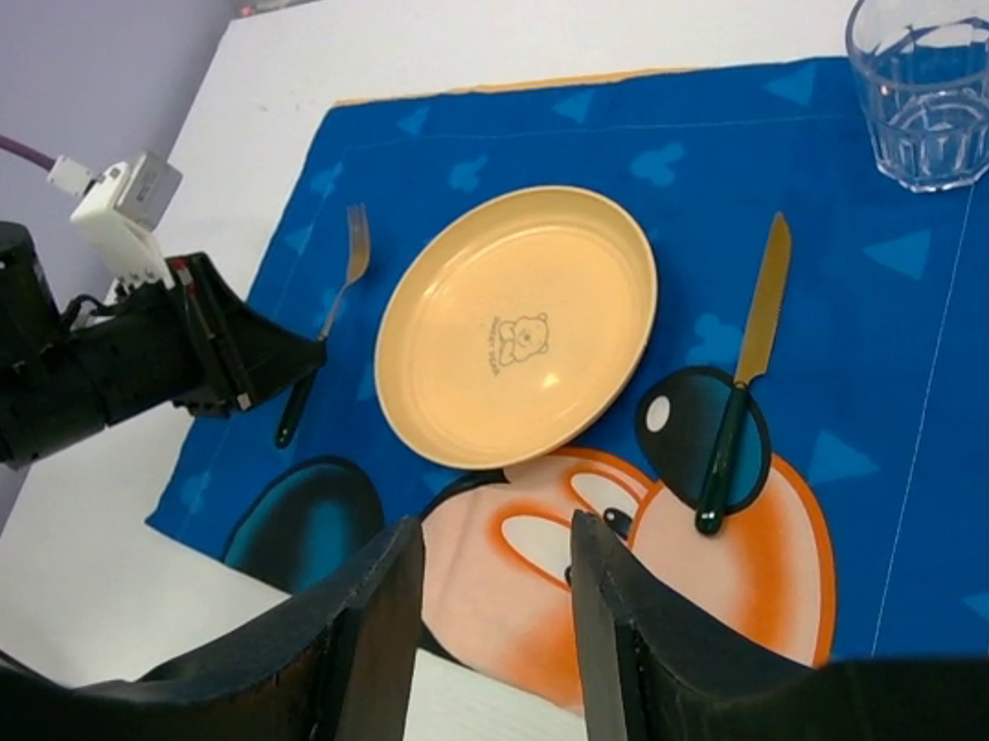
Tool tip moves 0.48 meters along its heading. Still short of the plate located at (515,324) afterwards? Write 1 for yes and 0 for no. 0
